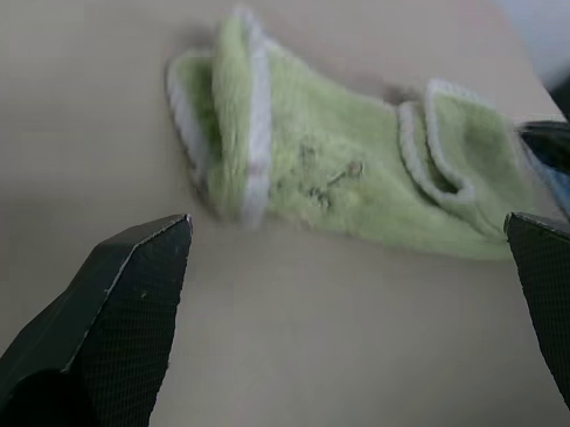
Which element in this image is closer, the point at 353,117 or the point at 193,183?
the point at 193,183

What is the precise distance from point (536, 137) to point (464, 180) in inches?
3.60

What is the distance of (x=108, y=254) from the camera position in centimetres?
7.5

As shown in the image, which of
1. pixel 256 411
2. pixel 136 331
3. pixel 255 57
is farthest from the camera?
pixel 255 57

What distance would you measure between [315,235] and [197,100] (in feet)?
0.24

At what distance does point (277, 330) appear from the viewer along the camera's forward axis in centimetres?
16.2

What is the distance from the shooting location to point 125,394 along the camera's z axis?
7.1 cm

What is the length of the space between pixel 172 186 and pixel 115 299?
4.05 inches

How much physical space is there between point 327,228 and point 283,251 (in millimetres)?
29

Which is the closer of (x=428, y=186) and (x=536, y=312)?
(x=536, y=312)

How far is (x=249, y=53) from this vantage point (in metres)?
0.20

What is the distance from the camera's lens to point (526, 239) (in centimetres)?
9.4

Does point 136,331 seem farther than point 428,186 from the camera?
No

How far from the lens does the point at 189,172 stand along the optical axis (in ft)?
0.57

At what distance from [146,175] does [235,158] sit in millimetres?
33

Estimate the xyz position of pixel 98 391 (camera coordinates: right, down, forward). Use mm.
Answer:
(-25, 24, 64)

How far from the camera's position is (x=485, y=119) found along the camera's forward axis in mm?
323

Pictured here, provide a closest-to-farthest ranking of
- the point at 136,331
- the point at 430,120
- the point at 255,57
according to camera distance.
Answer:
1. the point at 136,331
2. the point at 255,57
3. the point at 430,120

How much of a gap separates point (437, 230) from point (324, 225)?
0.08m

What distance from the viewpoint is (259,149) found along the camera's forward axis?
0.18 metres

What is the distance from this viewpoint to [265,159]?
0.18 m

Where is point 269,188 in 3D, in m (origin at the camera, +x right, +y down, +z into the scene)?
(-0.006, -0.010, 0.189)

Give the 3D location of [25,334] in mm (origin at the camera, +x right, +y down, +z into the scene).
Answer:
(-35, 16, 64)
